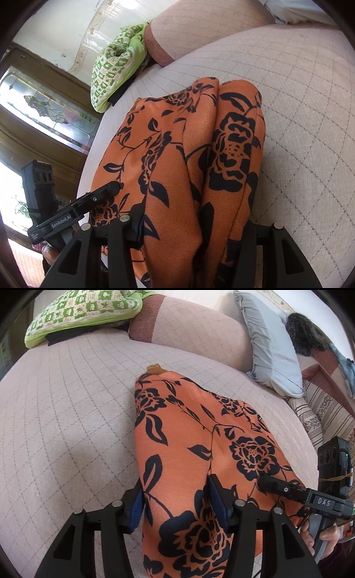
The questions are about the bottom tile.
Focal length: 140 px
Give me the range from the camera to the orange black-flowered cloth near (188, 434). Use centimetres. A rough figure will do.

12 centimetres.

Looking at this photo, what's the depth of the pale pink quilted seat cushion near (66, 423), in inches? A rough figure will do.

5 inches.

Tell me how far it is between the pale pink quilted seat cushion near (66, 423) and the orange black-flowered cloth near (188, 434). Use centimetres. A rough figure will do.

16 centimetres.

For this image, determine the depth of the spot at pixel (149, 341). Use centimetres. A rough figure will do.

37 centimetres.

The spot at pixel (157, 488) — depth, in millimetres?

84 millimetres.

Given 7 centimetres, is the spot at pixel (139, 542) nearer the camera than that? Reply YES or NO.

NO.

